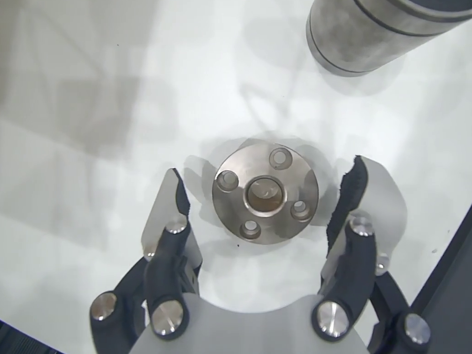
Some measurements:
<question>What's the minimum gripper opening that fits around the round flange? Roughly is fine. Tell me briefly.</question>
<answer>I'd estimate 2 inches.</answer>
<question>How much distance separates the camera from the round flange? Roughly is fine. Tell me briefly.</question>
<answer>Roughly 4 inches.</answer>
<question>From the table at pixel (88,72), how far is the cylinder at pixel (378,8)? Roughly is fine. Tell me briefly.</question>
<answer>Around 6 inches.</answer>
